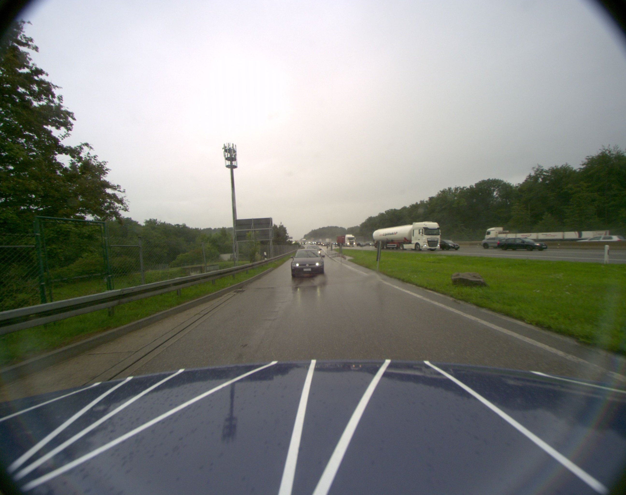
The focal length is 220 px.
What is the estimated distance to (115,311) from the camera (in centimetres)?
427

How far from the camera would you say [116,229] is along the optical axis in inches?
274

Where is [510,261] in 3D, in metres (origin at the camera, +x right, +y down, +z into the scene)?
(12.68, 0.76, 14.23)

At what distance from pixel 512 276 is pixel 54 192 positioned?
56.3ft

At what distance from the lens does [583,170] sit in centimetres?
7063

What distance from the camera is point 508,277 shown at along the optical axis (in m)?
9.63

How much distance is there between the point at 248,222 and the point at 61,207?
1958 cm

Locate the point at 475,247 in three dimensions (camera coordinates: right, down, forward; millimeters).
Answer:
(25552, -355, 34770)

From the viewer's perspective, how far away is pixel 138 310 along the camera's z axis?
553cm

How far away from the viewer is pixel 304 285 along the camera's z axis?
971 cm

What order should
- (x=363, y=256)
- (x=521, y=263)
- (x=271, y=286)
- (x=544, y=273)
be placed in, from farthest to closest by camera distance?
(x=363, y=256)
(x=521, y=263)
(x=544, y=273)
(x=271, y=286)

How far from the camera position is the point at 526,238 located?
39.9m

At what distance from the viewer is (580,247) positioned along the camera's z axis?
2518 cm

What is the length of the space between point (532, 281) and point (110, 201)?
14.7 metres

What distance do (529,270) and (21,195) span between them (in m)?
19.6

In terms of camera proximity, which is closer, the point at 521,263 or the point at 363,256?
the point at 521,263

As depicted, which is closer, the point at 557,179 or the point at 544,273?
the point at 544,273

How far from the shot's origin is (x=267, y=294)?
8228mm

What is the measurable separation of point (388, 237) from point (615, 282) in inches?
1150

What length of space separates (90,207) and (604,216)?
11088 cm

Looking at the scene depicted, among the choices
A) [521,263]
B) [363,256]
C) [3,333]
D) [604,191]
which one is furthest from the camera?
[604,191]

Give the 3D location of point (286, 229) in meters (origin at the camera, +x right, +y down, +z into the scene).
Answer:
(-6.25, -4.74, 50.30)

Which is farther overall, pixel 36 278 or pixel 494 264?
pixel 494 264
